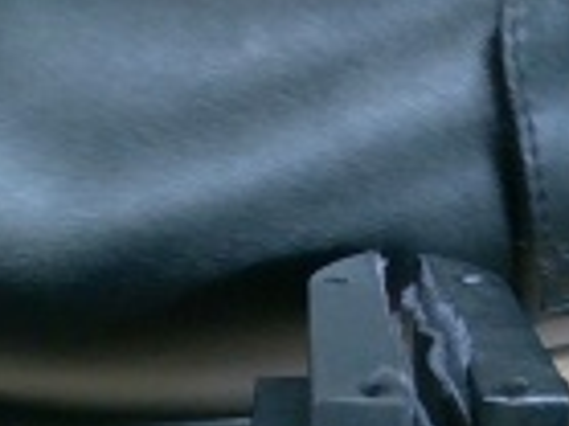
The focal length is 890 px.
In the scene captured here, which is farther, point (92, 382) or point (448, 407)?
point (92, 382)

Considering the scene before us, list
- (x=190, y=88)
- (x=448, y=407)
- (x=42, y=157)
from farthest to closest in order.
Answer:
(x=190, y=88)
(x=42, y=157)
(x=448, y=407)

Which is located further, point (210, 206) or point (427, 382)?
point (210, 206)

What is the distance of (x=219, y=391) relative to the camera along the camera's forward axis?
0.406 ft

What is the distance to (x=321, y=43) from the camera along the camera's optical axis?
0.134 m

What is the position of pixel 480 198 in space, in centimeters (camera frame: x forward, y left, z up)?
(11.7, -2.6, 0.2)

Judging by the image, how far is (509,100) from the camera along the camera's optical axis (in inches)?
5.17

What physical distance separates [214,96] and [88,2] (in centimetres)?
2.1

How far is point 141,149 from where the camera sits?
115 millimetres

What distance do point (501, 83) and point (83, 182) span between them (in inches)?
2.47

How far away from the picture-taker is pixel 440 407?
8.8 centimetres

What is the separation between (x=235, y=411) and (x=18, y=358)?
0.032 meters

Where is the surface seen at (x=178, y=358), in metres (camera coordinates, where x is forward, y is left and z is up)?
(0.115, 0.014, -0.019)

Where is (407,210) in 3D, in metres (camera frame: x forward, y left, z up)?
(0.115, -0.016, 0.000)

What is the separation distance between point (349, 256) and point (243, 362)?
0.82 inches

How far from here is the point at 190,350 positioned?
0.377 ft

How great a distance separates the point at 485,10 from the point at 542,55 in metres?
0.011

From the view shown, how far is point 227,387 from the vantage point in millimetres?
123

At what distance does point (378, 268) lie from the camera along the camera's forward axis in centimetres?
10.8

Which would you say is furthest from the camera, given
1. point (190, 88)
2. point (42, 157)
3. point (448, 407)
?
point (190, 88)

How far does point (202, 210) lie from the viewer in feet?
0.371
